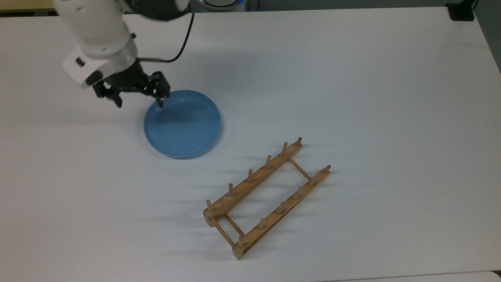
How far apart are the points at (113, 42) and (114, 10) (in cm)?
5.3
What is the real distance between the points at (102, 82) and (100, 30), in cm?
20.0
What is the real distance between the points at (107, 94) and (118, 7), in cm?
24.9
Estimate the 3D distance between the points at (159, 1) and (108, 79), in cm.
19.6
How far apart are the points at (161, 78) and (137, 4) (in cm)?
17.7
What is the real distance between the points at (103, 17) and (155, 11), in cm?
8.2
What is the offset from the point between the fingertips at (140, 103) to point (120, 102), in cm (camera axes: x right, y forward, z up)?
-4.4, -0.6, 0.3
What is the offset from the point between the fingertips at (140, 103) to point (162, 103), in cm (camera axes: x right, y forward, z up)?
5.2, -1.1, -0.2
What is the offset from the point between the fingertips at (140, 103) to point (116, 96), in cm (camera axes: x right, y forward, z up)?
-3.2, -6.1, 0.9
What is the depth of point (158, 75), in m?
0.709
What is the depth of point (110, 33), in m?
0.551
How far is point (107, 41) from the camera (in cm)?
56.0
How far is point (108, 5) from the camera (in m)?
0.520
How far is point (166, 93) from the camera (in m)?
0.740
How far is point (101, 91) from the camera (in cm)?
73.2
